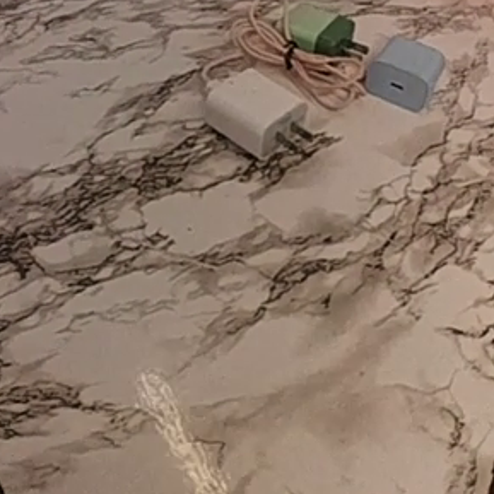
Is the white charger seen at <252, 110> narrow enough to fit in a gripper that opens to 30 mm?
no
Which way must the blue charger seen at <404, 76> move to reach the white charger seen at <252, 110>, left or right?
left
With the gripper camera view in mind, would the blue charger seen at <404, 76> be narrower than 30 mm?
no
